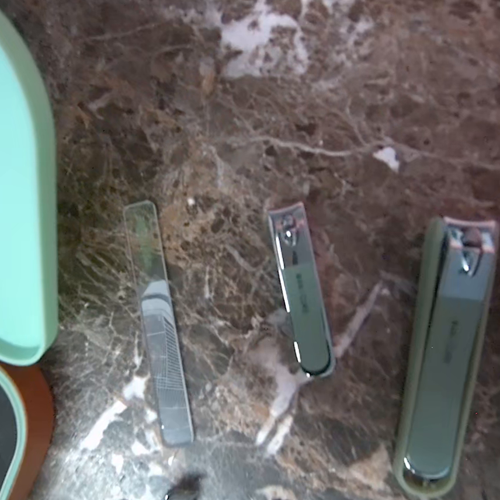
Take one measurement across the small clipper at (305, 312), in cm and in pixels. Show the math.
Physical span ≈ 5.7 cm
Edge pixels: (284, 207), (319, 376)
Apparent span = √((319 − 284)² + (376 − 207)²) = 173 px
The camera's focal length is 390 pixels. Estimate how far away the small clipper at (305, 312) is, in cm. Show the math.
Distance from the camera = focal length × physical span / apparent span = 390 × 5.7 / 173 = 12.8 cm
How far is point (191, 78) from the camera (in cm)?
14.9
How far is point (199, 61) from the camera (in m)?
0.148
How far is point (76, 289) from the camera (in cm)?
16.1
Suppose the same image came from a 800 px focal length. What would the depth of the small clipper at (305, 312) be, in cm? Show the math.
Distance from the camera = focal length × physical span / apparent span = 800 × 5.7 / 173 = 26.4 cm
